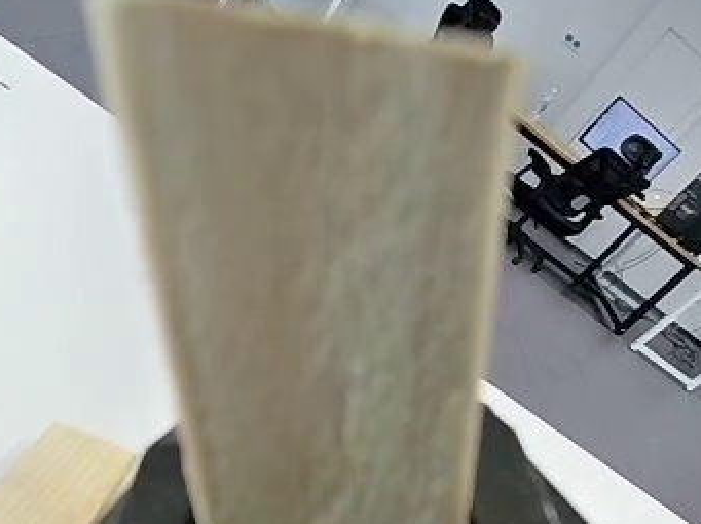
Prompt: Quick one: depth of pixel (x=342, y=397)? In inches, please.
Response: Approximately 2.0 inches.

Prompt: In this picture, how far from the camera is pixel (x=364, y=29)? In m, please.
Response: Approximately 0.050 meters.

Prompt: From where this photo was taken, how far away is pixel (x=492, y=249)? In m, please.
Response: Approximately 0.053 meters.

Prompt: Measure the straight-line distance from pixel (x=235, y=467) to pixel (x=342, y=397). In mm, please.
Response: Approximately 11 millimeters.

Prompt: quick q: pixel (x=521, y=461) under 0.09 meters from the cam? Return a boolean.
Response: True

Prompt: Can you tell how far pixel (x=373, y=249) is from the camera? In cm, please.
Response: Approximately 5.1 centimeters.

